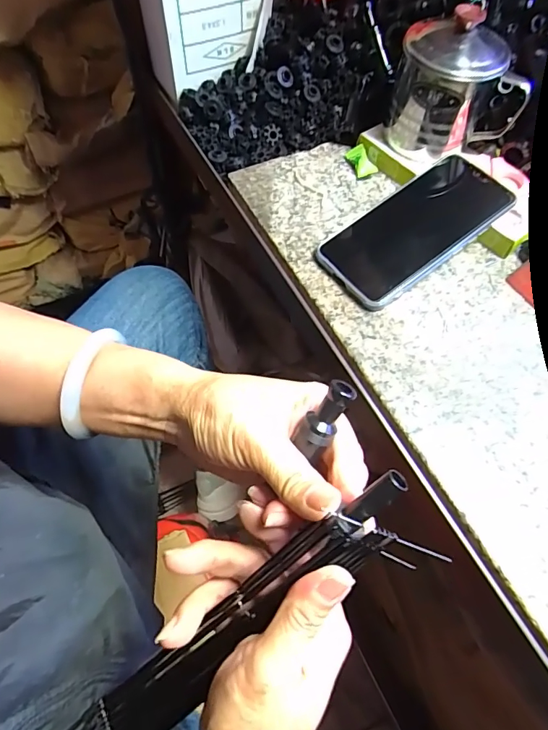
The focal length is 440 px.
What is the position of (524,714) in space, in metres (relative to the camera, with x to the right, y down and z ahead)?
(0.414, 0.577, 0.721)

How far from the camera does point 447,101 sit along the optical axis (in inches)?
13.91

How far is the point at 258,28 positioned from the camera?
0.457 metres

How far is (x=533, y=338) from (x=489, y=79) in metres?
0.208

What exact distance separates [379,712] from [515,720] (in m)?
0.238

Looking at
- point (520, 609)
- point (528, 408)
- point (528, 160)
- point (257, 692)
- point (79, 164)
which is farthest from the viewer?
point (79, 164)

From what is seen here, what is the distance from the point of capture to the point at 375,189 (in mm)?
410

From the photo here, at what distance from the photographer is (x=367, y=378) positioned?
12.17 inches

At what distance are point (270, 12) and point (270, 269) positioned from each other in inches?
16.06

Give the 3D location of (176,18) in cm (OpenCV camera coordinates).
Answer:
(-9.4, -33.3, 41.9)

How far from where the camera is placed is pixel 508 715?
28.89 inches

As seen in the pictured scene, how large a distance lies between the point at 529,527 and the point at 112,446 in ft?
1.095

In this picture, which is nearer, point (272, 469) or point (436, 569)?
point (272, 469)

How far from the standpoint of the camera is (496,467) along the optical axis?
0.280m

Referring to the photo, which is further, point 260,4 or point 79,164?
point 79,164

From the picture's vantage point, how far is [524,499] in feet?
0.885

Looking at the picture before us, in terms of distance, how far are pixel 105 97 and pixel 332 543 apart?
1.039 meters

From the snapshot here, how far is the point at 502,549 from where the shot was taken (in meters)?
0.255

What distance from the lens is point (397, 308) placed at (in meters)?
0.339

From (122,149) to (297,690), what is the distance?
1145 mm

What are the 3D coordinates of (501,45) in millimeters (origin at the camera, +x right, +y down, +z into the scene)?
(181, -253, 347)

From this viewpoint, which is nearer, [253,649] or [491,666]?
[253,649]

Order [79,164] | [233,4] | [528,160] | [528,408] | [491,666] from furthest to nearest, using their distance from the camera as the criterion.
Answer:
[79,164], [491,666], [233,4], [528,160], [528,408]
